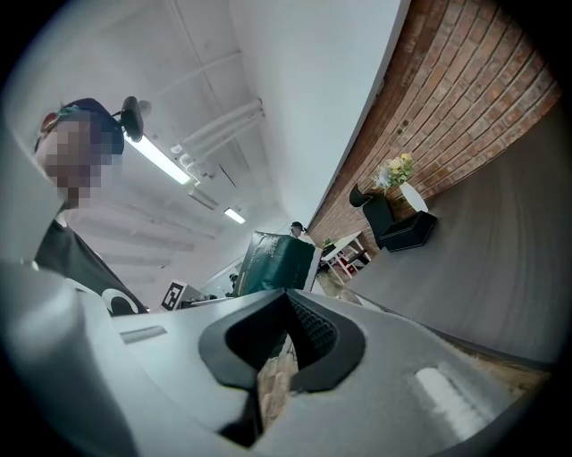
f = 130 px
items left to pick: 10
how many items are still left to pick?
there are 10 items left to pick.
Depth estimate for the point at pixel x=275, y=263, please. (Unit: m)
0.13m.
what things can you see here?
there's a person in a cap, a brick wall, some flowers, a dark armchair, a green bulky object, ceiling lights and a grey gripper with black jaws.
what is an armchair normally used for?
sitting on
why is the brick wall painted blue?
it isn't blue, the bricks are reddish-brown.
